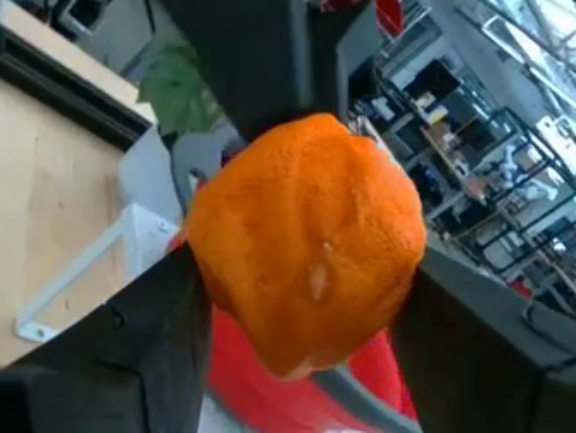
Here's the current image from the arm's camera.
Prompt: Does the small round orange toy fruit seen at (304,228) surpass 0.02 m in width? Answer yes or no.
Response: Yes.

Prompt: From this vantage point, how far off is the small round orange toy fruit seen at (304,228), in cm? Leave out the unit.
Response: 8.4

